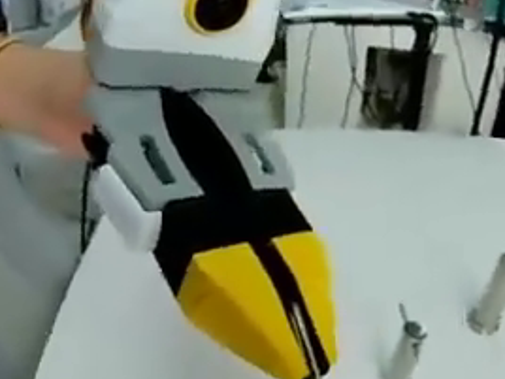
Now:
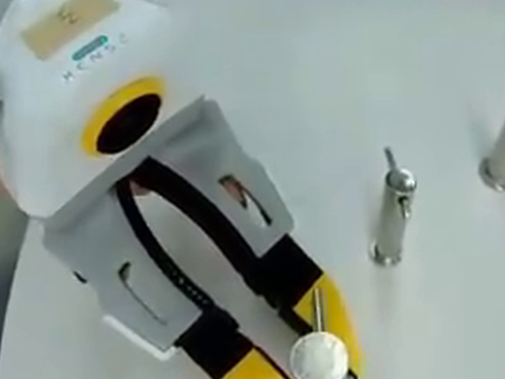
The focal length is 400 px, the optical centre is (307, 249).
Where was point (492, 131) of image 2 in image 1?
[479, 286]
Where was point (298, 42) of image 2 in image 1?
[309, 204]
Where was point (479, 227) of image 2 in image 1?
[471, 367]
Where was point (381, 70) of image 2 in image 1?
[382, 234]
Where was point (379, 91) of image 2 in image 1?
[381, 253]
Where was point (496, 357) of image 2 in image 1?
out of view
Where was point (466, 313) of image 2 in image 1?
out of view
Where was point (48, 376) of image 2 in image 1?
out of view
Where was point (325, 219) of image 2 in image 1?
[340, 363]
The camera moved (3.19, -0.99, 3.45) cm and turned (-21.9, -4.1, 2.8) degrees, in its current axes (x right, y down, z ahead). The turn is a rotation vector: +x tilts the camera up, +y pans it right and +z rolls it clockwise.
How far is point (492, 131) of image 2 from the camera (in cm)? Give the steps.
In image 1: (479, 286)
Lens distortion: too large to triangulate
Depth: about 25.8 cm
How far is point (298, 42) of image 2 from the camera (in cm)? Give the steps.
In image 1: (309, 204)
Lens distortion: too large to triangulate
Depth: about 32.4 cm
